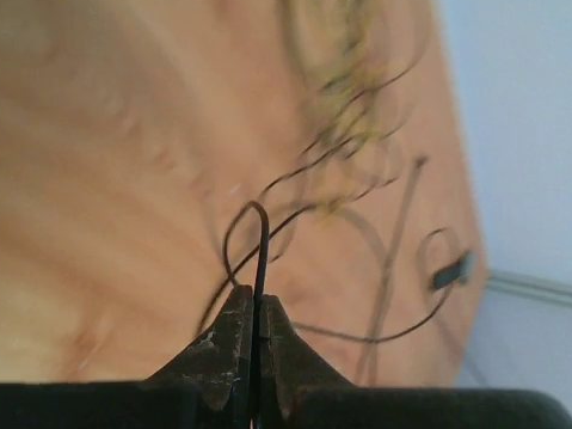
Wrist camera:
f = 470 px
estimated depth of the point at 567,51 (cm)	49.0
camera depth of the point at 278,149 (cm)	29.1
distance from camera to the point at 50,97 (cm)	16.8
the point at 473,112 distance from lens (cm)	60.5
